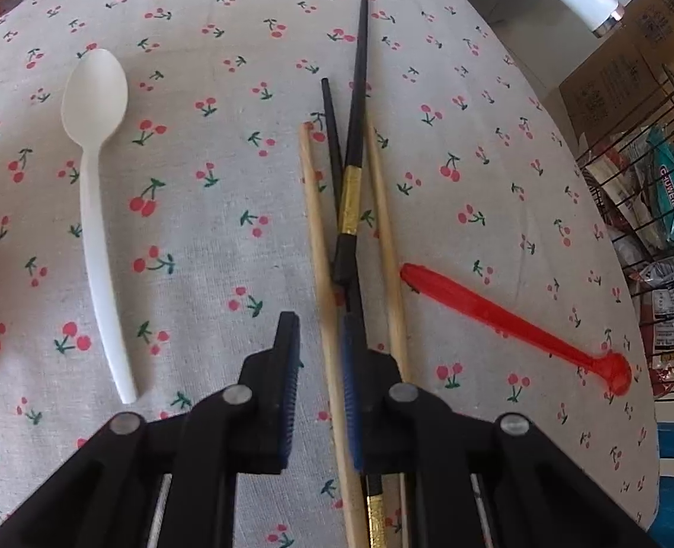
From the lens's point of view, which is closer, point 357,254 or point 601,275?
point 357,254

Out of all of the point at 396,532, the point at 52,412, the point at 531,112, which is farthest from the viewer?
the point at 531,112

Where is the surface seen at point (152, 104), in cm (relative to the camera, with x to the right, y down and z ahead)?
(-8.8, -7.9, 14.4)

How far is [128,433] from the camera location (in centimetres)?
6.3

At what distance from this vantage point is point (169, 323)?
126mm

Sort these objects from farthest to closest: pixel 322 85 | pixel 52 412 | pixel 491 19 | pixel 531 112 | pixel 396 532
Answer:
pixel 491 19, pixel 531 112, pixel 322 85, pixel 396 532, pixel 52 412

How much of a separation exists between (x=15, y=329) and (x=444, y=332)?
0.606 ft

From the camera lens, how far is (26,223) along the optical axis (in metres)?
0.114

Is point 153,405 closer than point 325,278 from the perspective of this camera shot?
Yes

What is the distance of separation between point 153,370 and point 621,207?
411mm

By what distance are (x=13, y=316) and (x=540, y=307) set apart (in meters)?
0.250

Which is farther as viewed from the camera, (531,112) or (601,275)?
(531,112)

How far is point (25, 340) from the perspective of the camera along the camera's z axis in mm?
105

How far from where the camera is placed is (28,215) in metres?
0.115

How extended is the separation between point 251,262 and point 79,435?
10.1 centimetres

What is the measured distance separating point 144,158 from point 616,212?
42.1 centimetres

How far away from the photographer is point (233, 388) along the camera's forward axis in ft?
0.268

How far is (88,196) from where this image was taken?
0.373ft

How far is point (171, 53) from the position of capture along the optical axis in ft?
0.502

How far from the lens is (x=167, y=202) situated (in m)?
0.137

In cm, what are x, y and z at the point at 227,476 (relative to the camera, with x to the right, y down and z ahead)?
(-1.9, 3.8, 5.8)

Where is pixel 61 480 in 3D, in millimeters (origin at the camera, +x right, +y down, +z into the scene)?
(-51, 42, 47)
